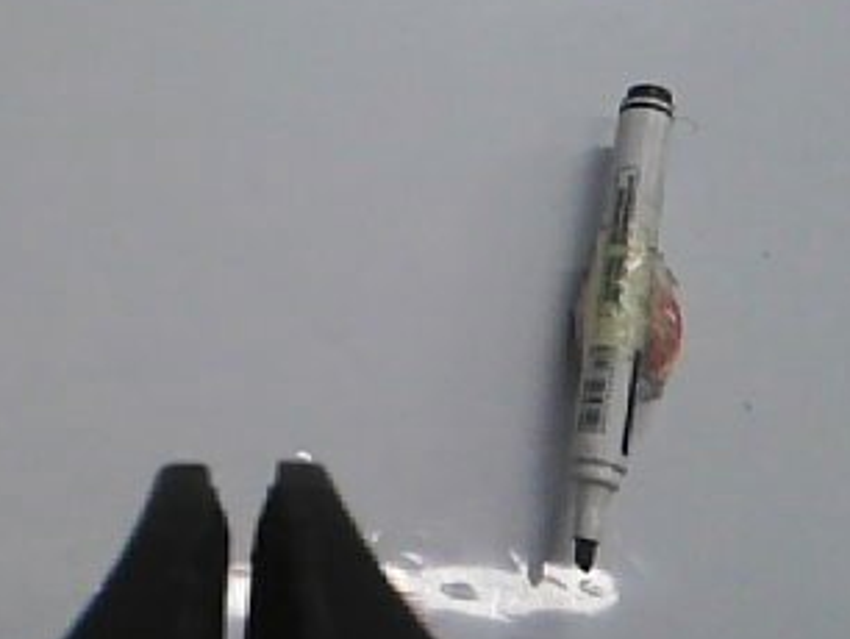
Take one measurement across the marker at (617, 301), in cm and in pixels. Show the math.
Physical span ≈ 13.9 cm
Endpoints: (574, 557), (654, 83)
Span in pixels = √((654 - 574)² + (557 - 83)²) = 481 px
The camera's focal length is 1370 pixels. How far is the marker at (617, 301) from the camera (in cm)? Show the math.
Distance from the camera = focal length × physical span / span in pixels = 1370 × 13.9 / 481 = 39.6 cm
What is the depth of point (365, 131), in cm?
40.7
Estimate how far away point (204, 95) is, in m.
0.41
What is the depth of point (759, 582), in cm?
37.0
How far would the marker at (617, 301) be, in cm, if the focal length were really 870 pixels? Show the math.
Distance from the camera = focal length × physical span / span in pixels = 870 × 13.9 / 481 = 25.1 cm
